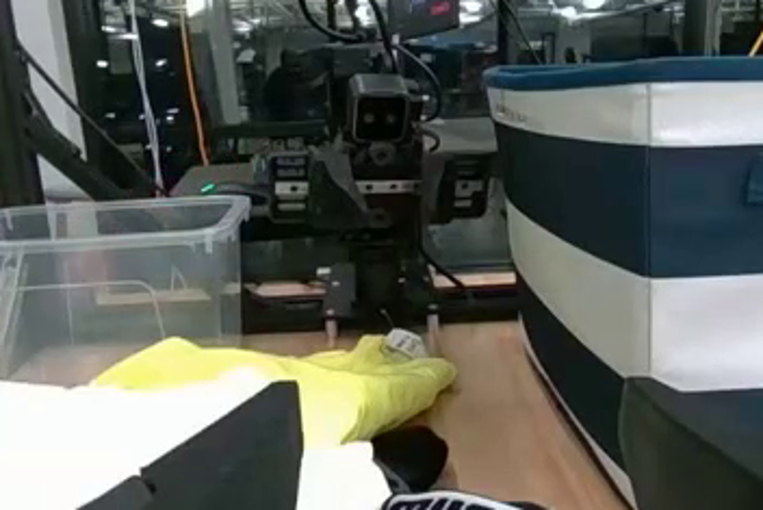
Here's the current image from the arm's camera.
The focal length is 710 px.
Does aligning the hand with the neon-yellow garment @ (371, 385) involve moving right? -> nope
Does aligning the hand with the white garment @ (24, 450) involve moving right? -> nope
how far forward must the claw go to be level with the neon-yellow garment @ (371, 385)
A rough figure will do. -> I'd say 32 centimeters.
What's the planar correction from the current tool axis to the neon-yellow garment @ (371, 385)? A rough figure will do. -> Move 3 centimeters left and 17 centimeters down.
